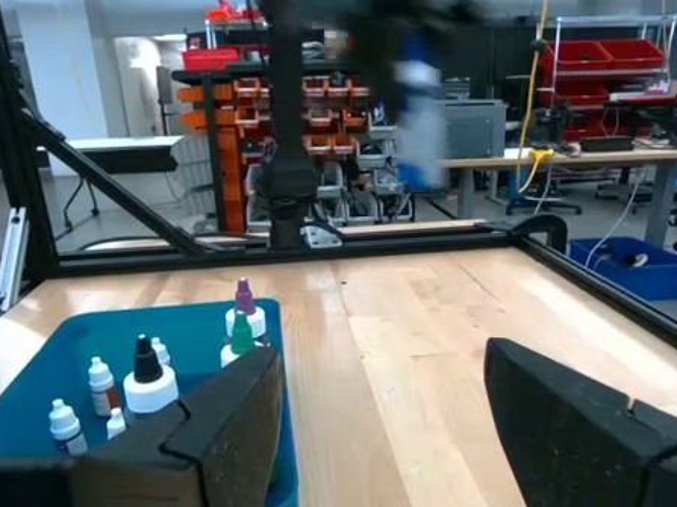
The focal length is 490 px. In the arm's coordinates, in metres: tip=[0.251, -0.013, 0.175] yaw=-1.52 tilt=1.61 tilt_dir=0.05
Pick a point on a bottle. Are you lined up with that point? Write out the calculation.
Bottle: at (65, 424)
Where the gripper would land if lowered straight down: below the picture
Offset right in the picture ~ -0.202 m
Offset up in the picture ~ 0.184 m
Picture right, in the arm's axes = (cos(yaw), sin(yaw)) = (cos(-1.52), sin(-1.52)) = (0.051, -0.999)
Picture up, in the arm's axes = (-sin(yaw), cos(yaw)) = (0.999, 0.051)
Move = offset right * picture right + offset up * picture up = -0.202 * (0.051, -0.999) + 0.184 * (0.999, 0.051) = (0.174, 0.211) m
New position = tip + move = (0.251, -0.013) + (0.174, 0.211) = (0.425, 0.198) m
Distance to move = sqrt(0.174**2 + 0.211**2) = 0.273 m
Lined up (within 0.02 m)? 0.273 >= 0.02, so no
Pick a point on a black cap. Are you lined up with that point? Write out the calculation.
Black cap: at (149, 374)
Where the gripper would land if lowered straight down: below the picture
Offset right in the picture ~ -0.115 m
Offset up in the picture ~ 0.134 m
Picture right, in the arm's axes = (cos(yaw), sin(yaw)) = (cos(-1.52), sin(-1.52)) = (0.051, -0.999)
Picture up, in the arm's axes = (-sin(yaw), cos(yaw)) = (0.999, 0.051)
Move = offset right * picture right + offset up * picture up = -0.115 * (0.051, -0.999) + 0.134 * (0.999, 0.051) = (0.128, 0.122) m
New position = tip + move = (0.251, -0.013) + (0.128, 0.122) = (0.379, 0.109) m
Distance to move = sqrt(0.128**2 + 0.122**2) = 0.177 m
Lined up (within 0.02 m)? 0.177 >= 0.02, so no
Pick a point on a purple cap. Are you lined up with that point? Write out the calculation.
Purple cap: at (243, 292)
Where the gripper would land if lowered straight down: below the picture
Offset right in the picture ~ -0.079 m
Offset up in the picture ~ 0.219 m
Picture right, in the arm's axes = (cos(yaw), sin(yaw)) = (cos(-1.52), sin(-1.52)) = (0.051, -0.999)
Picture up, in the arm's axes = (-sin(yaw), cos(yaw)) = (0.999, 0.051)
Move = offset right * picture right + offset up * picture up = -0.079 * (0.051, -0.999) + 0.219 * (0.999, 0.051) = (0.215, 0.090) m
New position = tip + move = (0.251, -0.013) + (0.215, 0.090) = (0.466, 0.077) m
Distance to move = sqrt(0.215**2 + 0.090**2) = 0.233 m
Lined up (within 0.02 m)? 0.233 >= 0.02, so no
